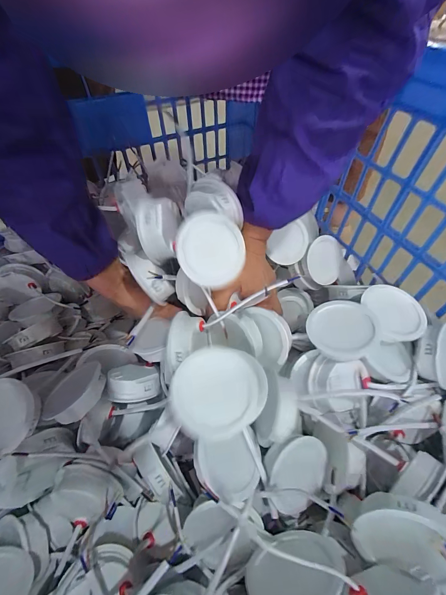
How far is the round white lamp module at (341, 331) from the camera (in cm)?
29.1
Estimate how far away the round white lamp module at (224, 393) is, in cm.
23.0
